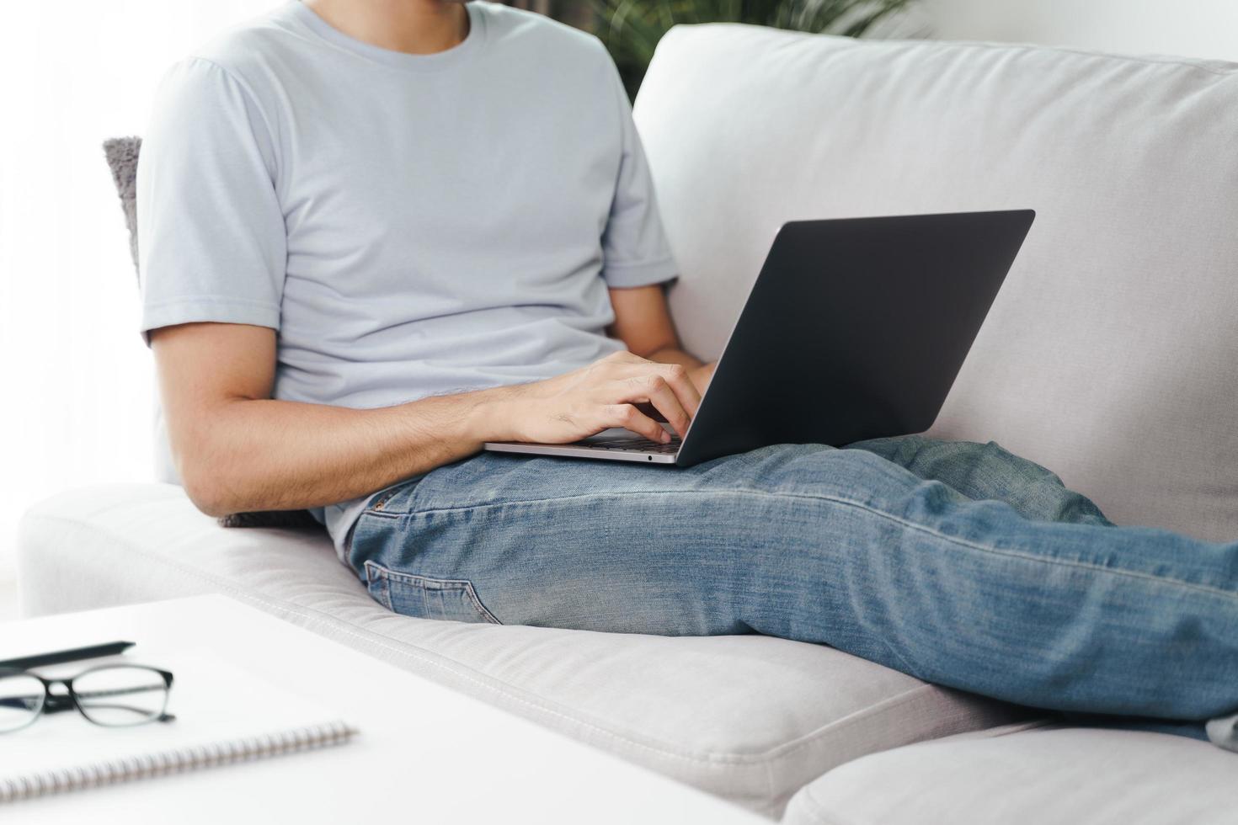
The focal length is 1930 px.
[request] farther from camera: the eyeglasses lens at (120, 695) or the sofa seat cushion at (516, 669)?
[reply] the sofa seat cushion
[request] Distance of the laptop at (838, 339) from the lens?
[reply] 146.0 cm
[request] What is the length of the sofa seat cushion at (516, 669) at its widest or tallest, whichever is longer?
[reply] 72.7 cm
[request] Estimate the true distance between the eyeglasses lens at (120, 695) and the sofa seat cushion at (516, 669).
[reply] 39.5 cm
